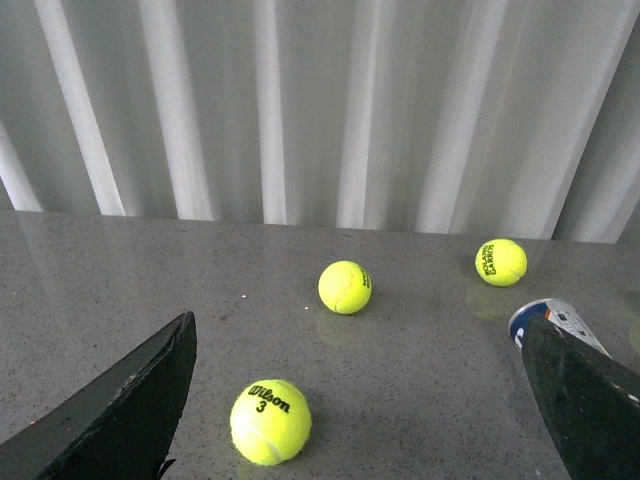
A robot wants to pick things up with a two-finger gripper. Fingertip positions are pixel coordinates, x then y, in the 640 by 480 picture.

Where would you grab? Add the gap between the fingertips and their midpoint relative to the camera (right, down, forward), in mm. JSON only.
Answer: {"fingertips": [[470, 260], [531, 268]], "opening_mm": 86, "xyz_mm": [263, 27, 578]}

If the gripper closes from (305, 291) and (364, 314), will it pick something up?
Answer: No

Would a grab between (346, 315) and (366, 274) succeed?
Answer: Yes

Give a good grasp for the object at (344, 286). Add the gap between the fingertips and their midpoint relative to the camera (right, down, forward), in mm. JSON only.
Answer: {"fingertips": [[312, 281], [379, 295]], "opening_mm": 87, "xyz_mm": [32, 54, 507]}

